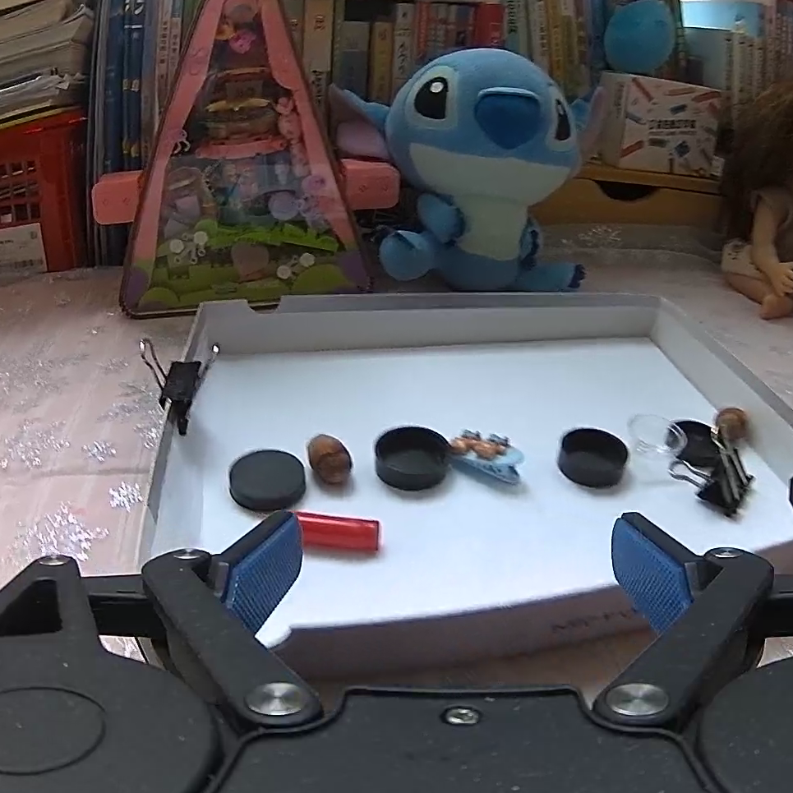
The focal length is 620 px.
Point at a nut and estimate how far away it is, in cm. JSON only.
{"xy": [330, 462], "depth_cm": 25.2}
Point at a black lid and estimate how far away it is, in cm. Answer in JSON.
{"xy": [266, 480], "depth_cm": 24.3}
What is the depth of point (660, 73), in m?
0.561
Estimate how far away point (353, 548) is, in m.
0.224
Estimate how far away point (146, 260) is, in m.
0.377
